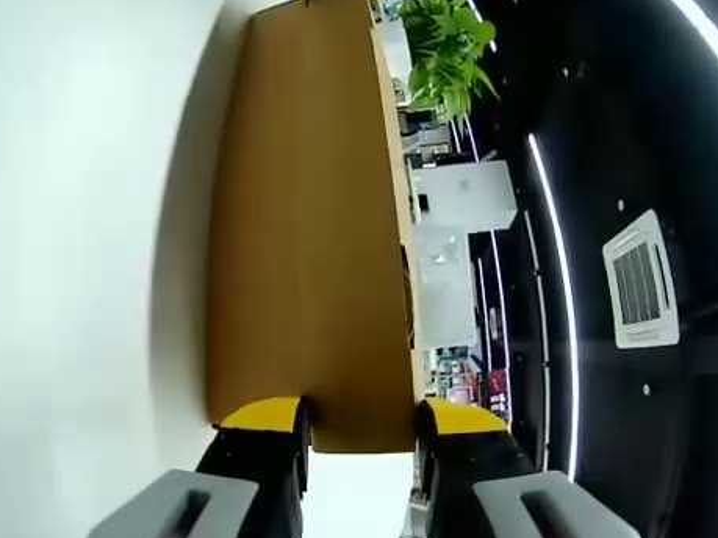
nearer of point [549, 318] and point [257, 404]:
point [257, 404]
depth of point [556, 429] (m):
3.8
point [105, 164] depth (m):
0.1
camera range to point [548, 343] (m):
4.3
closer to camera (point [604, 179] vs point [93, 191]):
point [93, 191]
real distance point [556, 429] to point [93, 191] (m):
5.4
